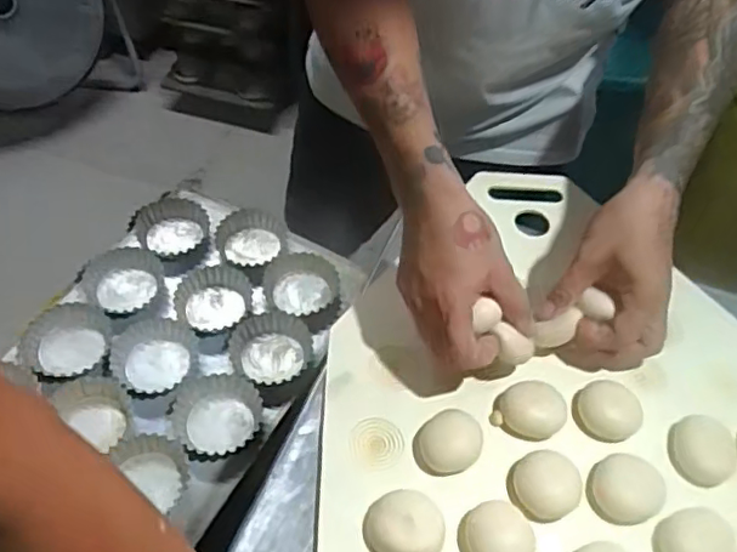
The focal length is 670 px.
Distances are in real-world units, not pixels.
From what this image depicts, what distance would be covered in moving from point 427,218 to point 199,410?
0.40 meters

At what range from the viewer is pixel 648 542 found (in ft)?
1.63

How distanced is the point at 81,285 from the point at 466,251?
569 mm

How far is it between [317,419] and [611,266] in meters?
0.27

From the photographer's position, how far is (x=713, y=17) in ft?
1.91

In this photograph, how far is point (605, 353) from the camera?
57.3cm

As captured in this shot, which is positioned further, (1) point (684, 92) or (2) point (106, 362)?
(2) point (106, 362)

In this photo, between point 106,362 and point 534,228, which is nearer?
point 534,228

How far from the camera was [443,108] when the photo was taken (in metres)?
0.72

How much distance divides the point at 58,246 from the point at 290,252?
1187 millimetres

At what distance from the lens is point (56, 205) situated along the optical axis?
1764 millimetres

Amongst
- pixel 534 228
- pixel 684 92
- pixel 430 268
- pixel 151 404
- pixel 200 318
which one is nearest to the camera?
pixel 430 268

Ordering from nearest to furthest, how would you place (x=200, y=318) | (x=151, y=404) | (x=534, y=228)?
(x=534, y=228)
(x=151, y=404)
(x=200, y=318)

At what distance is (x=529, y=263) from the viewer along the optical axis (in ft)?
2.15

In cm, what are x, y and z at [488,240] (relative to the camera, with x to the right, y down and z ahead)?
(9.0, -2.7, 51.0)

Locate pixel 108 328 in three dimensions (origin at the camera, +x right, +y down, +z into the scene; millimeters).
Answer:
(-318, 64, 819)

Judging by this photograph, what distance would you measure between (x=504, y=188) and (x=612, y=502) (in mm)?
341

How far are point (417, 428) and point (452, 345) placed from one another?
0.260ft

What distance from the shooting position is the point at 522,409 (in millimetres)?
542

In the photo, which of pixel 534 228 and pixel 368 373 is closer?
pixel 368 373

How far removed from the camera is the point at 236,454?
726mm

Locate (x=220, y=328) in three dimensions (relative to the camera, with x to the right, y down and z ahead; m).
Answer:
(-0.184, 0.065, 0.834)

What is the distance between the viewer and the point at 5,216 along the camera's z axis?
5.826ft
